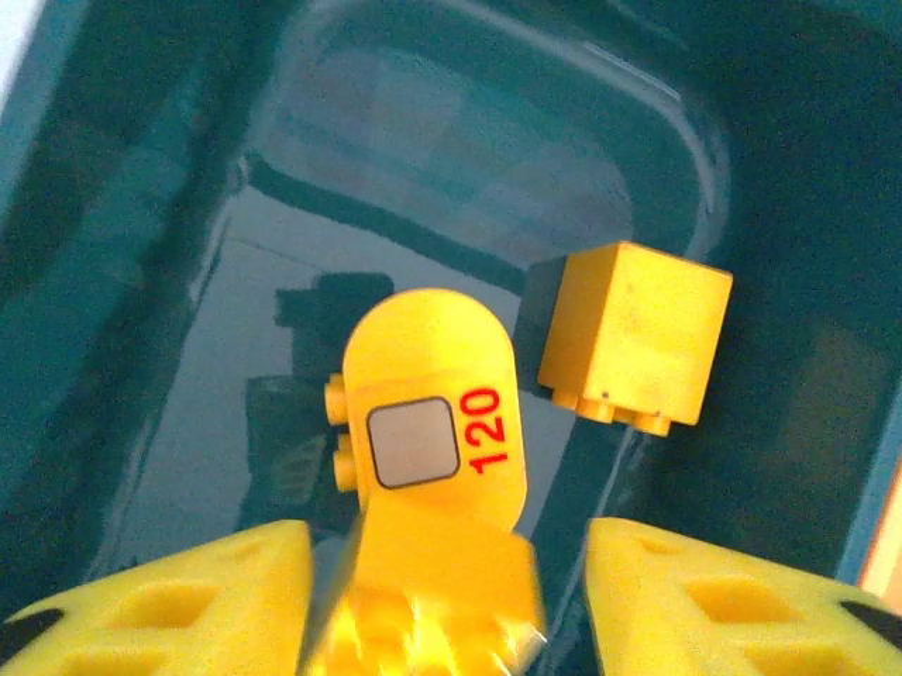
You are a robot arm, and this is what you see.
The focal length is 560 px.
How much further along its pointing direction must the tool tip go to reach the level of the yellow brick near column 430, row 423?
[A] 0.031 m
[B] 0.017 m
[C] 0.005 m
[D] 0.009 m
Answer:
[A] 0.031 m
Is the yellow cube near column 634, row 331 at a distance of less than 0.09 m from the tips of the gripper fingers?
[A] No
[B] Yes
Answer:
[B] Yes
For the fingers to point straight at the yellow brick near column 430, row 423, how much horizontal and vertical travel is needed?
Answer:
Left 0.003 m, then up 0.004 m
